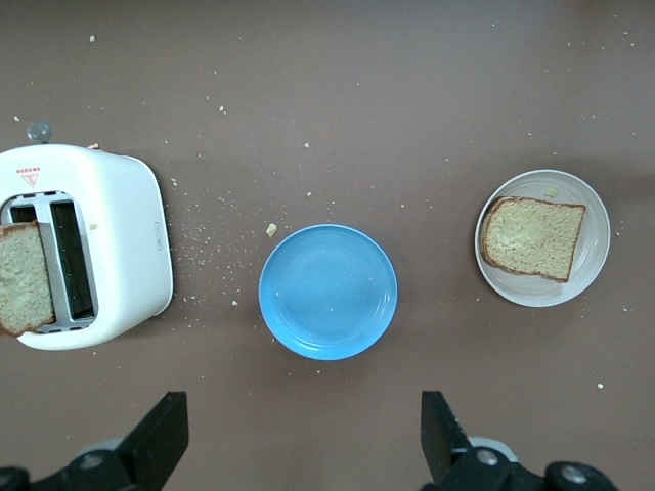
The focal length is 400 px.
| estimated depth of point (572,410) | 61.8 centimetres |
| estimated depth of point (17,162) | 40.4 centimetres |
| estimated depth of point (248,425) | 61.1 centimetres |
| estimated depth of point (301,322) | 59.1 centimetres |
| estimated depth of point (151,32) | 54.9 centimetres |
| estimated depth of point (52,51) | 54.8 centimetres |
